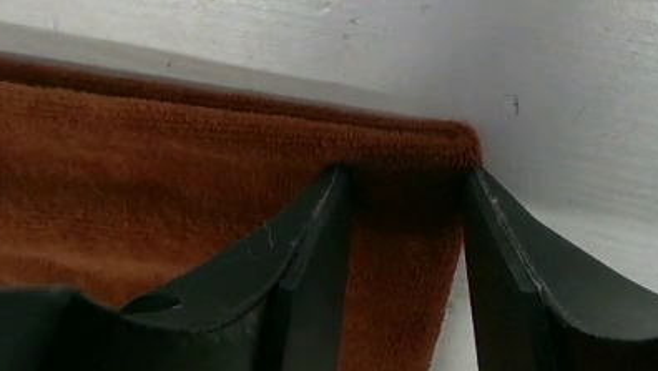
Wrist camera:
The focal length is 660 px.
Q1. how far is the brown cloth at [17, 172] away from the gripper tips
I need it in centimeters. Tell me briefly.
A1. Right now, the brown cloth at [17, 172] is 9.5 cm from the gripper tips.

